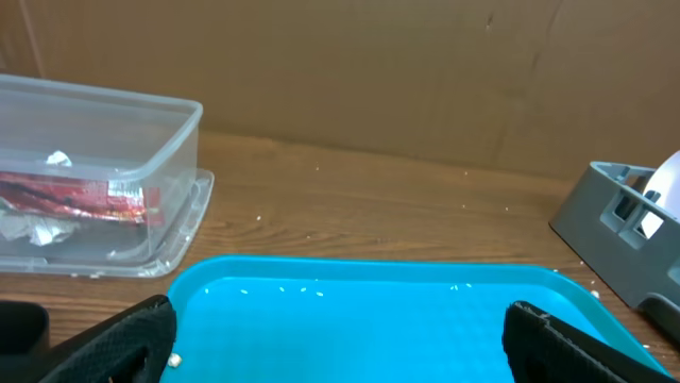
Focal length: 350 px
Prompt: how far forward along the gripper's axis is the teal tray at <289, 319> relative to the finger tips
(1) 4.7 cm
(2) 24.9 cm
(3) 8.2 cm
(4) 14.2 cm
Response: (4) 14.2 cm

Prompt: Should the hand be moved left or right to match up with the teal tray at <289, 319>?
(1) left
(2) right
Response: (1) left

